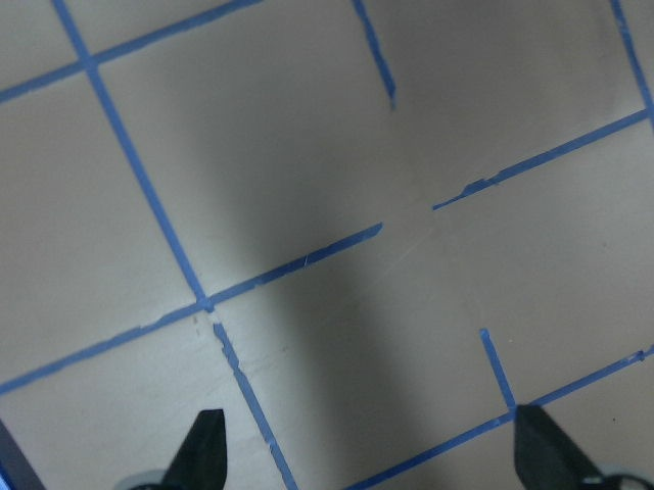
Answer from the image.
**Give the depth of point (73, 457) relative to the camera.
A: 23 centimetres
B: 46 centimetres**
B

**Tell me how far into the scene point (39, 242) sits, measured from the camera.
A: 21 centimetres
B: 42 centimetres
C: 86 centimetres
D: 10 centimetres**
B

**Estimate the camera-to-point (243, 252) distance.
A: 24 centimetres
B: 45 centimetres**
B

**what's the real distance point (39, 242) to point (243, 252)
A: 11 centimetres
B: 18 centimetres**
B

